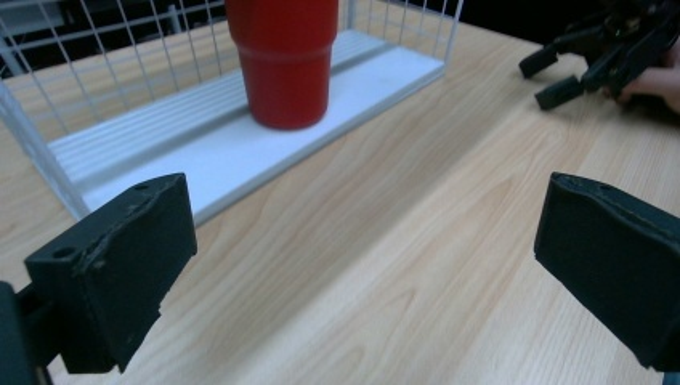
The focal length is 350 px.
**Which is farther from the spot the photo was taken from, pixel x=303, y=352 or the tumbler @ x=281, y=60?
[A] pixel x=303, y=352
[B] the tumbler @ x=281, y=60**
B

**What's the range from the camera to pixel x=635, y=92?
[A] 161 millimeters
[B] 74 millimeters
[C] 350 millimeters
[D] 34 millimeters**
C

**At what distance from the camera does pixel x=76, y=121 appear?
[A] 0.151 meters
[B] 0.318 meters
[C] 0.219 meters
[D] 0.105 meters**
B

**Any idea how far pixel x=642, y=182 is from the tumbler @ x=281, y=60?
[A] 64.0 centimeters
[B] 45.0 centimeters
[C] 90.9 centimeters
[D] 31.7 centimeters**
D

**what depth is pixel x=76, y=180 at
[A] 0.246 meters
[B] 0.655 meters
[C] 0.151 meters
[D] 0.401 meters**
A

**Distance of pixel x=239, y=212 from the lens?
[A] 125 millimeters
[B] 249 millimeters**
B

